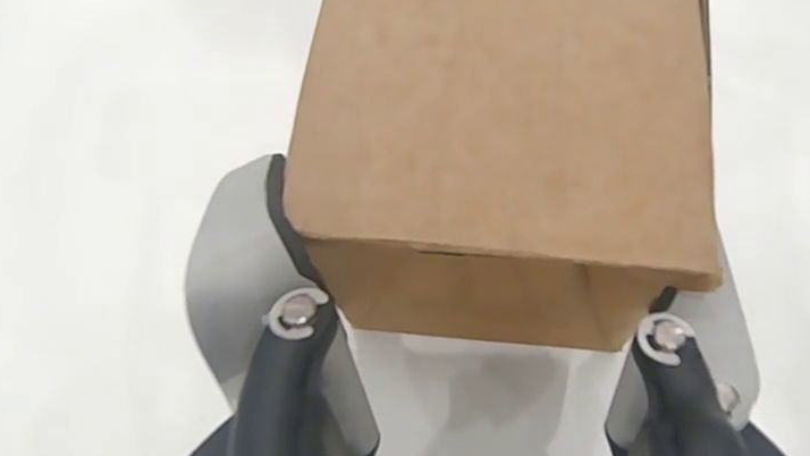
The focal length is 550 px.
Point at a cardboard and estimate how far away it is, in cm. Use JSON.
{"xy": [501, 146], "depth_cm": 9.9}
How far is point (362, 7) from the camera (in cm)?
11.1
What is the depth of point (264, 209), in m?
0.098
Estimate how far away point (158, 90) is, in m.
0.198
